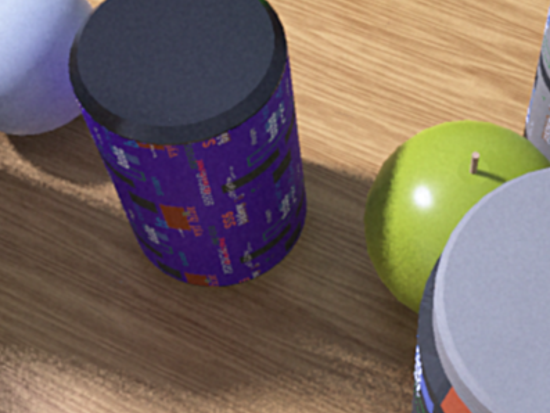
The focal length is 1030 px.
What is the depth value of the surface at [158, 57], in cm? Digits only.
34.9

What is the depth value of the can at pixel [196, 122], in cm? Digits only.
33.4

What is the depth value of the surface at [439, 103], in cm? Digits only.
46.5

What is the depth value of the surface at [262, 160], in cm? Digits only.
36.2

